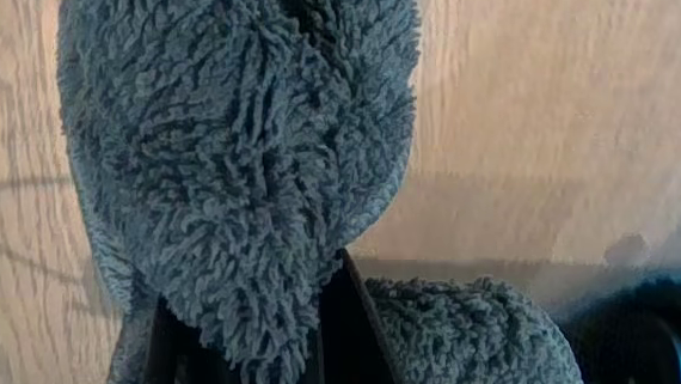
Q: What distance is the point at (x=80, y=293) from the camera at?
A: Seen from the camera, the point at (x=80, y=293) lies at a depth of 53.1 cm.
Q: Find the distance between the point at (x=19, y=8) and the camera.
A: The point at (x=19, y=8) lies at roughly 38.3 cm from the camera.
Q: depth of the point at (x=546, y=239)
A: The point at (x=546, y=239) lies at roughly 54.8 cm from the camera.
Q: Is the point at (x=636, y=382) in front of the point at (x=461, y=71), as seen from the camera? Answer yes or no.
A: no
